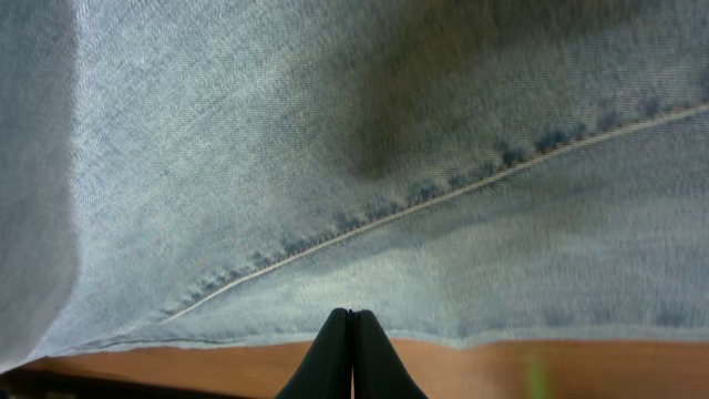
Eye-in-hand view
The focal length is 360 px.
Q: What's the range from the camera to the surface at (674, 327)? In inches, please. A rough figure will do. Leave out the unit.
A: 6
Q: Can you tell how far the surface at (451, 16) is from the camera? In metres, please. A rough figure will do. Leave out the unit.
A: 0.08
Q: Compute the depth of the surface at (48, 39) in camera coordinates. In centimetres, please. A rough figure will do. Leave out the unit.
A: 11
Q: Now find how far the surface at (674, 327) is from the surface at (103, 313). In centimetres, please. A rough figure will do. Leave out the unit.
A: 34
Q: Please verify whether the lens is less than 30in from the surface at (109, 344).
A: yes
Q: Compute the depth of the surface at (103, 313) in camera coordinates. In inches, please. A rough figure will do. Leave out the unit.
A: 11
